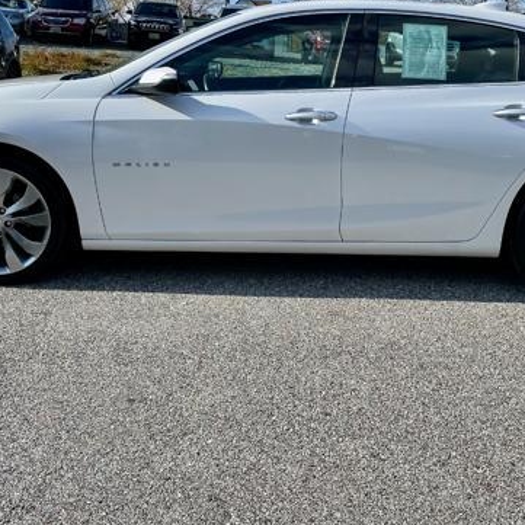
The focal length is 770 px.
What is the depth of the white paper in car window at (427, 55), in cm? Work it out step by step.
Opposite edges: (424, 23), (424, 79)
True size ~ 31.8 cm
Size in pixels = 79 - 23 = 56 px
Depth = focal length * true size / size in pixels = 770 * 31.8 / 56 = 437.2 cm
